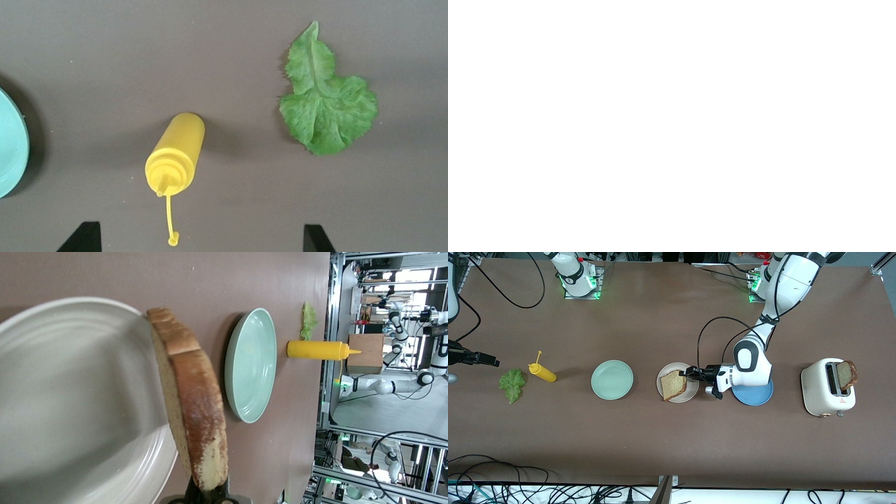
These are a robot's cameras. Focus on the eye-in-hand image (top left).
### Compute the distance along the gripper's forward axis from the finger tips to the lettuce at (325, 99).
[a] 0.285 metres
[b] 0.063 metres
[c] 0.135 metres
[a] 0.285 metres

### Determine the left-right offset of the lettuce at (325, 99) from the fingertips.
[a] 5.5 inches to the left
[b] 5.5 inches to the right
[b] 5.5 inches to the right

